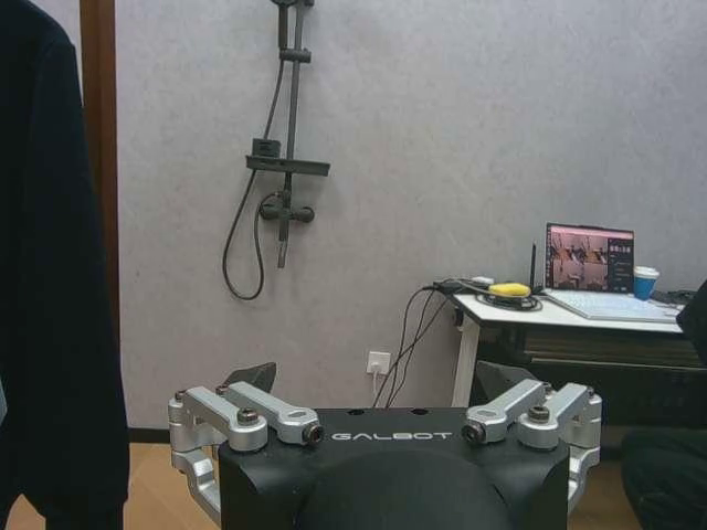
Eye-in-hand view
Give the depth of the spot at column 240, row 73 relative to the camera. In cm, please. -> 124.5 cm.
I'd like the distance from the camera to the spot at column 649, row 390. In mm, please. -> 1225 mm.
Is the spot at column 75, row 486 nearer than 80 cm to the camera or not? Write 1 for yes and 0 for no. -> 1
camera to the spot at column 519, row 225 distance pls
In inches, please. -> 54.7 in.
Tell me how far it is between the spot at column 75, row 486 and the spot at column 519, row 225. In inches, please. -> 54.1 in.
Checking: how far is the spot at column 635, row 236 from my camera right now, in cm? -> 142.6 cm.
